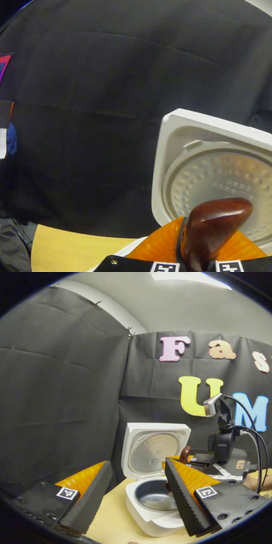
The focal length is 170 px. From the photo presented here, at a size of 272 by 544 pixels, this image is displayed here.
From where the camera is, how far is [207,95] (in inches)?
27.02

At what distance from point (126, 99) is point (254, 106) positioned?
1.787ft

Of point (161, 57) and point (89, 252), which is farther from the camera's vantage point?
point (161, 57)

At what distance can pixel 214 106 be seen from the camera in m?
0.68

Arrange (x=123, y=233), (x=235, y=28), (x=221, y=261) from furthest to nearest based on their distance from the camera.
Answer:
(x=123, y=233) > (x=235, y=28) > (x=221, y=261)

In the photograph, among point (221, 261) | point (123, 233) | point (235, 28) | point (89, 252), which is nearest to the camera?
point (221, 261)

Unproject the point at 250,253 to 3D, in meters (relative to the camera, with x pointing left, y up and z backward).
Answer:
(-0.060, -0.082, -0.057)

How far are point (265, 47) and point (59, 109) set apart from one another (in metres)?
0.98

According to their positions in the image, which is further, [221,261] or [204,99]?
[204,99]

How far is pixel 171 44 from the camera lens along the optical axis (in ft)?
2.07

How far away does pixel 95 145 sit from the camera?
0.73 meters

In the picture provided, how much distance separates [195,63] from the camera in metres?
0.65

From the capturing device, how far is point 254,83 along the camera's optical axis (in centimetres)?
52.9

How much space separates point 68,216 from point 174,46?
1100 mm

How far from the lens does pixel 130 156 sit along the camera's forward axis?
2.479 feet

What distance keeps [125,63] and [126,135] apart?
13.77 inches

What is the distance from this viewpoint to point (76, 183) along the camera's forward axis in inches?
29.82

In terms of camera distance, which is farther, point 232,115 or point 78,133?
point 78,133

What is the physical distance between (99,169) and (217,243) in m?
0.73

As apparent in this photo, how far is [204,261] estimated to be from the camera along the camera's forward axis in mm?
63

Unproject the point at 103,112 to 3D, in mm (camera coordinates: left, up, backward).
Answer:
(145, 114, -701)

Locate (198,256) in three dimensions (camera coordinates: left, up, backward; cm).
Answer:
(-2.7, -7.6, -6.4)

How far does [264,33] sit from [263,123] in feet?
1.84
